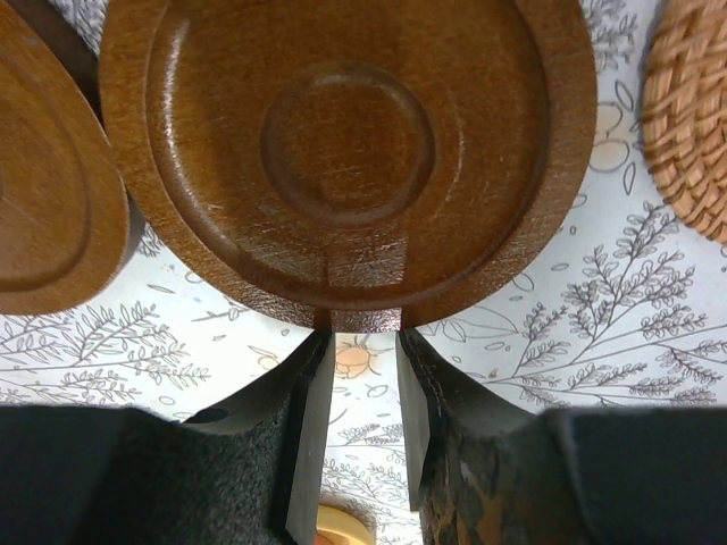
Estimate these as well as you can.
How far does the camera sit from the point at column 119, row 500?
Answer:
Roughly 0.030 meters from the viewpoint.
How much distance separates the camera from the point at column 65, row 300?
Answer:
0.138 meters from the camera.
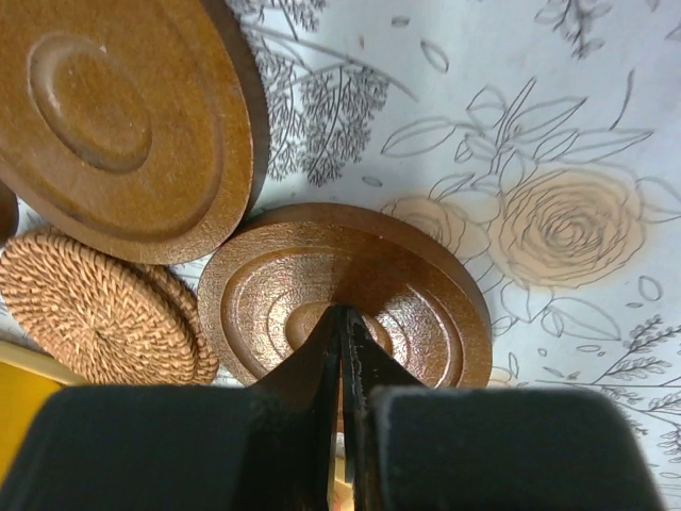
How far does the camera sit from the point at column 72, row 393?
Answer:
Roughly 0.033 meters from the viewpoint.
How much distance separates the camera from the point at column 135, row 249?
Answer:
0.151 meters from the camera.
